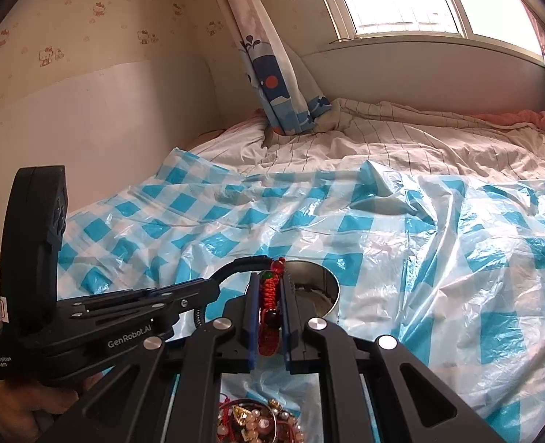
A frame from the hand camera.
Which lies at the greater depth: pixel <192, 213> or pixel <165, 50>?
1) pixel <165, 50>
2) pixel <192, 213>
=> 1
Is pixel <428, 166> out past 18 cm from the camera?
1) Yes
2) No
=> 1
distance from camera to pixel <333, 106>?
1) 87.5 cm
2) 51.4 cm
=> 1
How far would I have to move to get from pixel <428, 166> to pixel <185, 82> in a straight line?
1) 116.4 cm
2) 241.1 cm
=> 1
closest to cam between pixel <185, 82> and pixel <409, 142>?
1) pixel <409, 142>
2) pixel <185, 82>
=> 1
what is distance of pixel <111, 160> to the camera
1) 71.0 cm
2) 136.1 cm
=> 1
